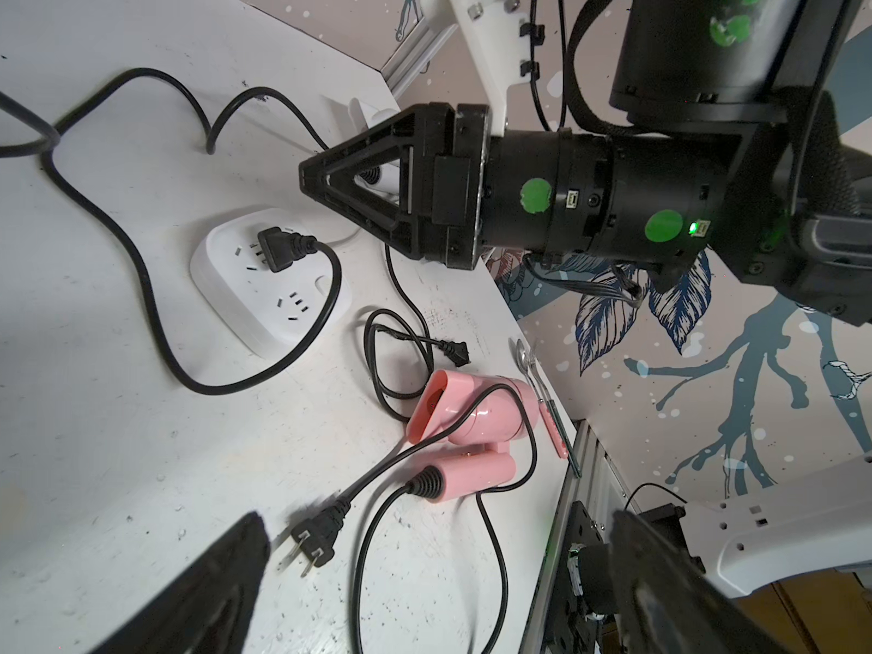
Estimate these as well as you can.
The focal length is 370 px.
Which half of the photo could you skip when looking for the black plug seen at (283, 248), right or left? right
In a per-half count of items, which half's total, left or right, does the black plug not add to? right
